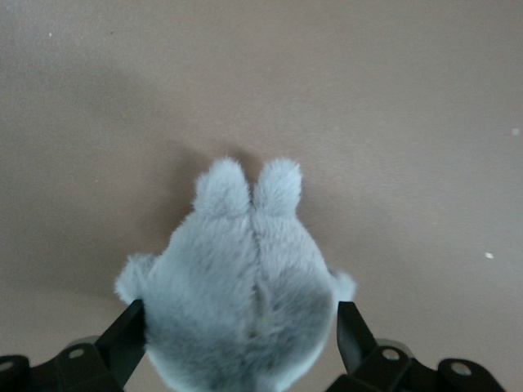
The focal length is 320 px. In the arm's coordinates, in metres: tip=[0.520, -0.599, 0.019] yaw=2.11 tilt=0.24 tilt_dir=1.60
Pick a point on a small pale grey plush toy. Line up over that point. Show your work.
Small pale grey plush toy: at (240, 294)
Going straight down, the gripper lands at: (244, 319)
Offset right in the image ≈ -0.004 m
Offset up in the image ≈ 0.029 m
Image right, in the arm's axes = (cos(yaw), sin(yaw)) = (cos(2.11), sin(2.11)) = (-0.513, 0.858)
Image up, in the arm's axes = (-sin(yaw), cos(yaw)) = (-0.858, -0.513)
Move = offset right · image right + offset up · image up = -0.004 · (-0.513, 0.858) + 0.029 · (-0.858, -0.513) = (-0.023, -0.018) m
Goal = tip + move = (0.520, -0.599) + (-0.023, -0.018) = (0.497, -0.617) m
Length of the move = √((-0.023)² + (-0.018)²) = 0.029 m
Already lined up (within 0.02 m)? 0.029 ≥ 0.02, so no
